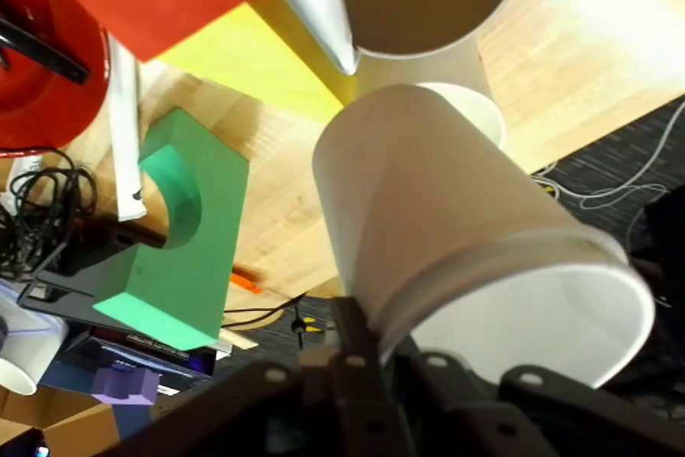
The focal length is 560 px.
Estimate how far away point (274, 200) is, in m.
0.474
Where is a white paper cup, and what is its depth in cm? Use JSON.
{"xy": [475, 270], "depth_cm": 12.8}
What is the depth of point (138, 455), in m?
0.094
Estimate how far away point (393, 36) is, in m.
0.230
